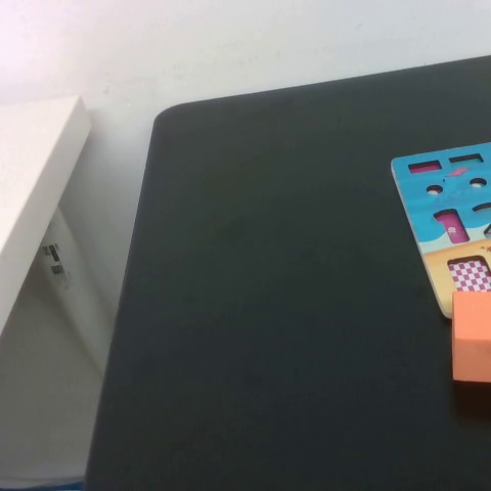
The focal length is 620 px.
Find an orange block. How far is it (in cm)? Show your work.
Location: (488, 332)
Endpoints: (487, 292), (487, 382)
Apparent span = 382 - 292 = 90 px
Physical span ≈ 4.6 cm
Depth = focal length × physical span / apparent span = 620 × 4.6 / 90 = 31.7 cm
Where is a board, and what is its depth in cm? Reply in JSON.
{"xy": [490, 207], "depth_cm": 42.6}
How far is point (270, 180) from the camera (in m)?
0.498
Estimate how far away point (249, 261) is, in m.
0.420
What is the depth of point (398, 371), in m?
0.331
